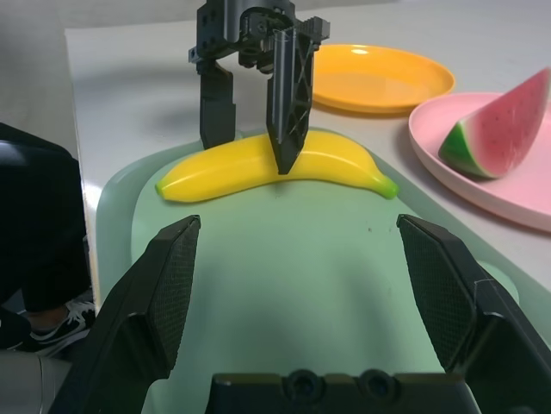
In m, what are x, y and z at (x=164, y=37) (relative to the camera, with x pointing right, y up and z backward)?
(-0.185, 0.295, -0.588)

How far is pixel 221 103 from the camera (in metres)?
0.268

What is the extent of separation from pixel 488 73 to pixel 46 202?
23.20 inches

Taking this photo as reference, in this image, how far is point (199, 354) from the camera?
158mm

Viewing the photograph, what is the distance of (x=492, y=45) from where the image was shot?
482 millimetres

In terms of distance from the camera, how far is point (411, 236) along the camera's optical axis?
4.49 inches

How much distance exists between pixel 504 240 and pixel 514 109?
0.284ft

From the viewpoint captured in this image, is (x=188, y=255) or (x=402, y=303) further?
(x=402, y=303)

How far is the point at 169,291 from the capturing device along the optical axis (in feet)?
0.309

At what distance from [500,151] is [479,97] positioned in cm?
12.5

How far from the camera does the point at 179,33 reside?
2.009ft

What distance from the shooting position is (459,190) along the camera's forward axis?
0.227 metres

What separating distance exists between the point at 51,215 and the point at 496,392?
0.525 metres

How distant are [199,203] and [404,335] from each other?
0.506ft

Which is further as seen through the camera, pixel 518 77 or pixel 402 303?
pixel 518 77

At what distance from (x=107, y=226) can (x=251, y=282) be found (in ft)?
0.345

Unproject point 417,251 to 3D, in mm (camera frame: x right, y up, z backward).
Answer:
(47, -14, -109)

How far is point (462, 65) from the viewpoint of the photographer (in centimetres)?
42.7

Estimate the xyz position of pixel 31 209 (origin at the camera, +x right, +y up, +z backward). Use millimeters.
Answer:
(-315, -3, -442)

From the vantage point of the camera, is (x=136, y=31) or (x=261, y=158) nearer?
(x=261, y=158)

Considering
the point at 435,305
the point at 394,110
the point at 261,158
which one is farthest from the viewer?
the point at 394,110

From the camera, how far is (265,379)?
6.1cm

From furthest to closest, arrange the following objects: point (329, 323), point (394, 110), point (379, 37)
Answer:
point (379, 37)
point (394, 110)
point (329, 323)
